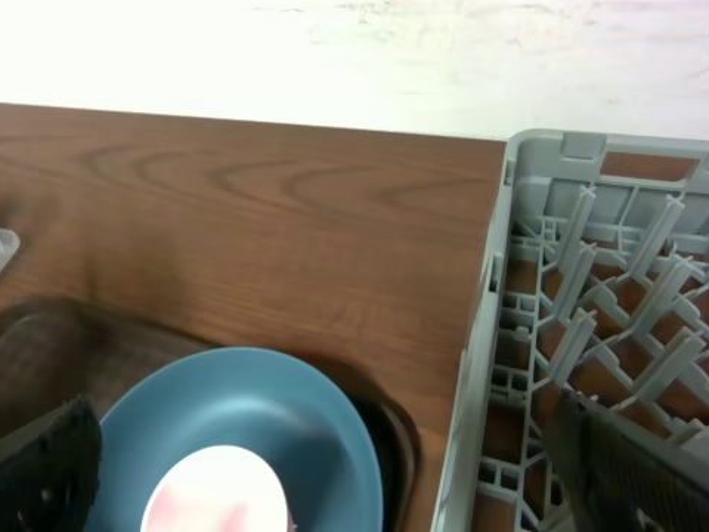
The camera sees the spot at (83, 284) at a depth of 45.8 cm.
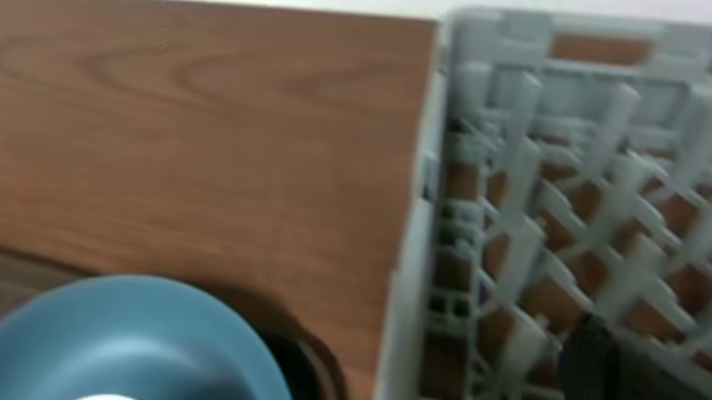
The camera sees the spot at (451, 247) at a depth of 39.7 cm.
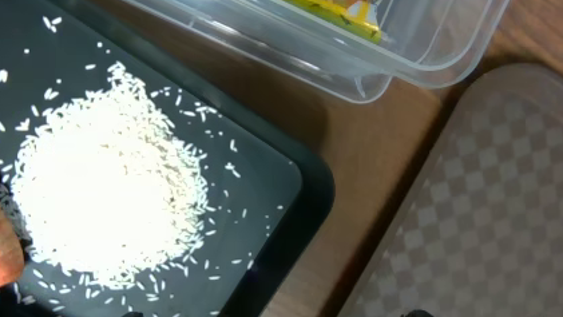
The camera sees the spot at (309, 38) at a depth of 18.0 cm.
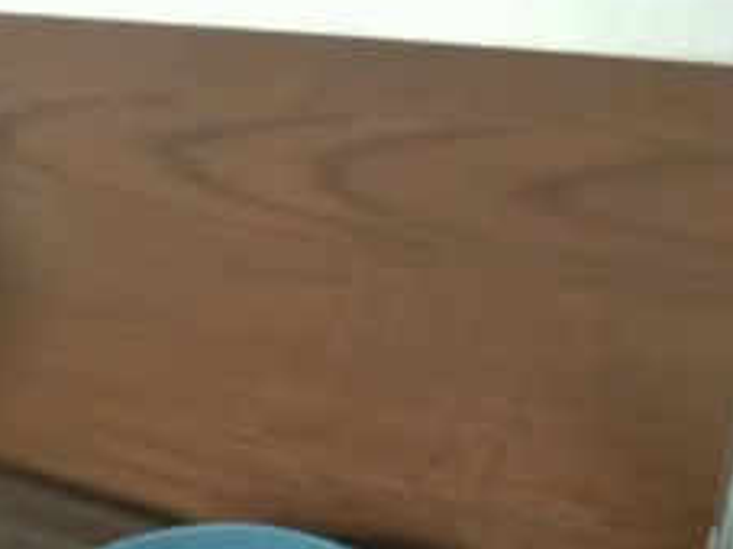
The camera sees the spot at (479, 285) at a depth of 45.9 cm.
